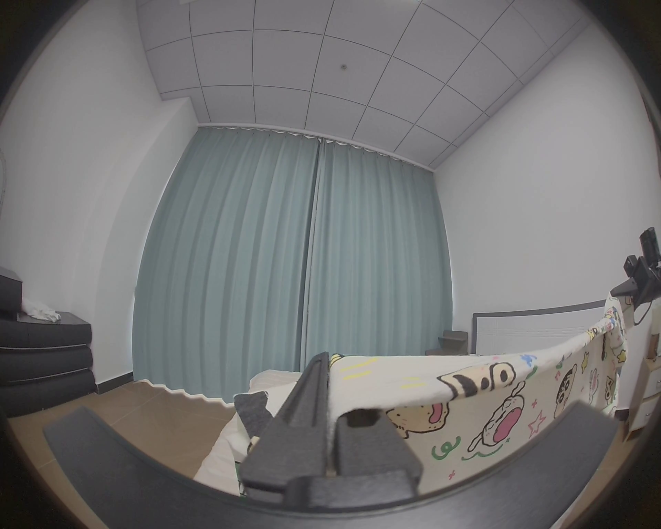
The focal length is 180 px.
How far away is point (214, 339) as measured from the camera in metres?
1.262

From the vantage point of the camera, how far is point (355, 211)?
1813 millimetres

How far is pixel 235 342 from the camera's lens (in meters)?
1.298

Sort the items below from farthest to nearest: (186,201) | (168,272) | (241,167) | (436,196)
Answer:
(436,196) → (241,167) → (186,201) → (168,272)

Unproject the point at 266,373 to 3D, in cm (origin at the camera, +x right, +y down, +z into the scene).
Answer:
(-44.1, 77.3, 109.7)

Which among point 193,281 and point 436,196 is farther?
point 436,196

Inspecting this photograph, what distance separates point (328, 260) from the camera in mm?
1618

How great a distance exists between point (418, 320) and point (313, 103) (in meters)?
2.581

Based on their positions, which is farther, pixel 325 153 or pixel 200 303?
pixel 325 153

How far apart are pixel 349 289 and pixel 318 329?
453 millimetres

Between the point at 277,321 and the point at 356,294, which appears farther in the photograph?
the point at 356,294

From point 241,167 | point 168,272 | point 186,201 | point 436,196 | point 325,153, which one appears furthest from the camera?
point 436,196

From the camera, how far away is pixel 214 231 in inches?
56.46

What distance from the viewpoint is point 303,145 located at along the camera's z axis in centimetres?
187.6

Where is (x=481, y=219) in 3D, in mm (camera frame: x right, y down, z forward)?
(1632, -480, 1522)

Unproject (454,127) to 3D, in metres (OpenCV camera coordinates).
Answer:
(1.499, -1.637, 1.514)

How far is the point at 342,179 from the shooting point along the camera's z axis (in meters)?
1.872

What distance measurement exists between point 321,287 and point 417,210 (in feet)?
5.066

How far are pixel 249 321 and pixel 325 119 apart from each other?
227.1 cm

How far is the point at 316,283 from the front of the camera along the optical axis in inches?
60.87

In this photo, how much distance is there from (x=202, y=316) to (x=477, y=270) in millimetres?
2676

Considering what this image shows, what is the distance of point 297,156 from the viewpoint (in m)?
1.815

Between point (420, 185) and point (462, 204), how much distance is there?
648 millimetres
